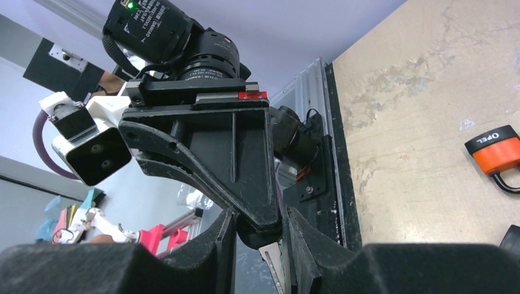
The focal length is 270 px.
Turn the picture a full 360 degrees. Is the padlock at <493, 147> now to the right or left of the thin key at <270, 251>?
Right.
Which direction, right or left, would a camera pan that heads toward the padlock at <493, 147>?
Right.
